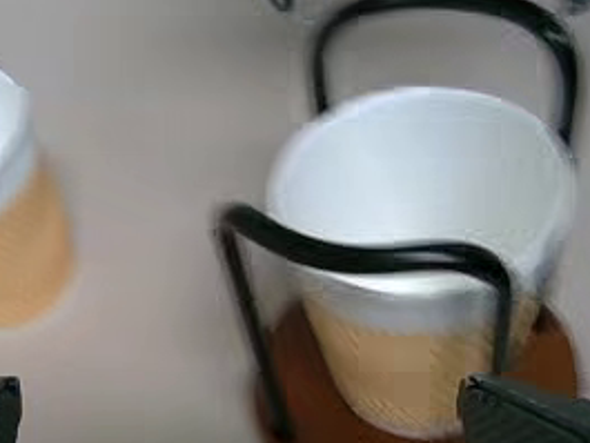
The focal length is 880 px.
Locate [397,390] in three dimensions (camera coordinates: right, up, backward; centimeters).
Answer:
(2.8, -4.7, -24.8)

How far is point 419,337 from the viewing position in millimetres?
225

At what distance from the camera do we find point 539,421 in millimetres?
89

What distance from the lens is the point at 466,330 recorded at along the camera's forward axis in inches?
8.80

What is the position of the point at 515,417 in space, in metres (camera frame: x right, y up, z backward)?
(0.023, -0.021, -0.095)

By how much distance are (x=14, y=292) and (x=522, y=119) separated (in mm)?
187

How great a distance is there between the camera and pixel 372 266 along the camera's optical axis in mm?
187

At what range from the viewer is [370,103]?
25.0cm

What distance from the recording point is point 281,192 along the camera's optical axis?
23.2 cm

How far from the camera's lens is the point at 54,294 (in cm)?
33.6

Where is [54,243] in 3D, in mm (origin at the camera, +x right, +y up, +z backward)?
(-91, -8, -327)

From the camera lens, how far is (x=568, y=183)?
0.723 ft

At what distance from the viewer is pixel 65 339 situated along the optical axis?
325mm
